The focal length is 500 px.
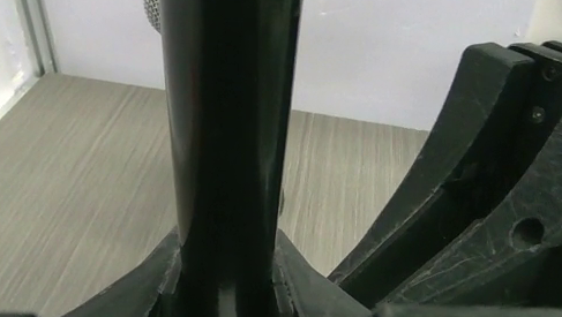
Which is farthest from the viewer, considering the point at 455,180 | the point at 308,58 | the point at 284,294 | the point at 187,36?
the point at 308,58

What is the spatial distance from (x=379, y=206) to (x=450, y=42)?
232 millimetres

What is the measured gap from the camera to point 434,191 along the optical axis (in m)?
0.170

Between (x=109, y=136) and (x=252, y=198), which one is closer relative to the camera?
(x=252, y=198)

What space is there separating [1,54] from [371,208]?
52.9 cm

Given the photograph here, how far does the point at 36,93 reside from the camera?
68.0cm

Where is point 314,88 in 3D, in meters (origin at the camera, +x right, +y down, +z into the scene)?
(0.045, -0.098, 0.705)

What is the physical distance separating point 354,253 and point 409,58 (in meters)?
0.527

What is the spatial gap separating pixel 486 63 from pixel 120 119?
22.11 inches

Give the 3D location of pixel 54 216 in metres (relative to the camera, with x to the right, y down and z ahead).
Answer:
(-0.245, 0.063, 0.518)

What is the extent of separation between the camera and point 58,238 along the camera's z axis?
0.498m

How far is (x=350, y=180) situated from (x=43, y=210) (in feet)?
1.161

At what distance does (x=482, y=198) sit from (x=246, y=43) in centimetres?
13.5

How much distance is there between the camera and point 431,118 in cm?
71.1

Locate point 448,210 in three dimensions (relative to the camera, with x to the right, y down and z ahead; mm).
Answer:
(56, 18, 173)

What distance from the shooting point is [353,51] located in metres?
0.665

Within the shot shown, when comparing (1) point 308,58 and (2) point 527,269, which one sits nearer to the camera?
(2) point 527,269

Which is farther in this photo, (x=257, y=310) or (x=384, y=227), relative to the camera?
(x=384, y=227)

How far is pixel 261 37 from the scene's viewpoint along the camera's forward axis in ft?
0.217

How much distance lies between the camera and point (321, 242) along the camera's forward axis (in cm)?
52.9

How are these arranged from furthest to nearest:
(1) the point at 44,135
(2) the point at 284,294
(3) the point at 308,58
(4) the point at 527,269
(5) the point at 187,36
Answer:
(3) the point at 308,58
(1) the point at 44,135
(4) the point at 527,269
(2) the point at 284,294
(5) the point at 187,36

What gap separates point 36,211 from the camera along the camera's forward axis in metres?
0.521

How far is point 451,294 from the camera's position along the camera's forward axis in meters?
0.151
